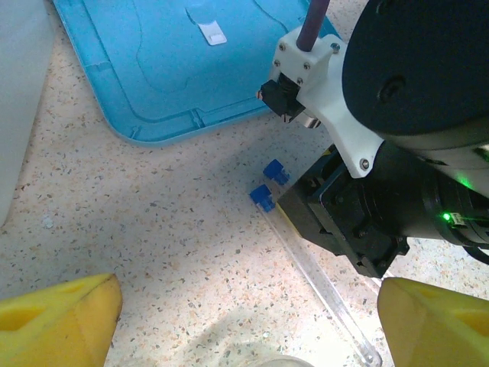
Which way, left or right, would the gripped tube @ x=276, y=170 travel in the picture if someone kicked it straight away from the blue lid @ x=153, y=76?
right
After swapping the gripped tube @ x=276, y=170 with the blue lid @ x=153, y=76, is the blue lid @ x=153, y=76 on the right or left side of the gripped tube @ x=276, y=170, as seen by the camera?
right
If the photo were flipped upside down, which of the gripped tube @ x=276, y=170 or the blue lid @ x=153, y=76 would end up nearer the bottom edge?
the blue lid
